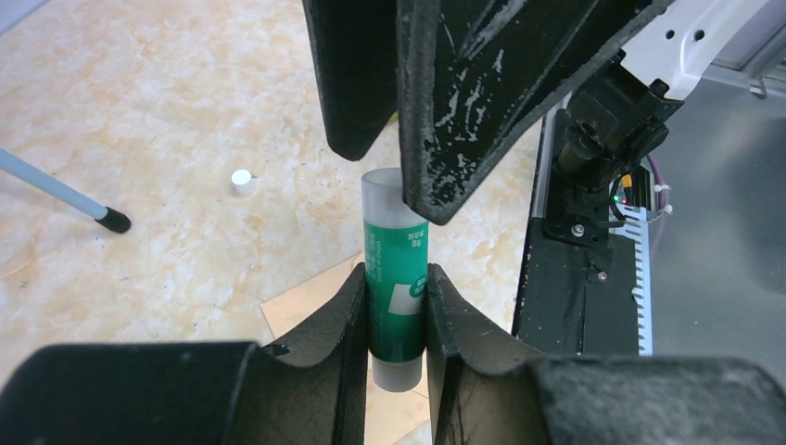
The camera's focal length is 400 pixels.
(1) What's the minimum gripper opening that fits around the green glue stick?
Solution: About 18mm.
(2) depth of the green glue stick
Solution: About 110mm.
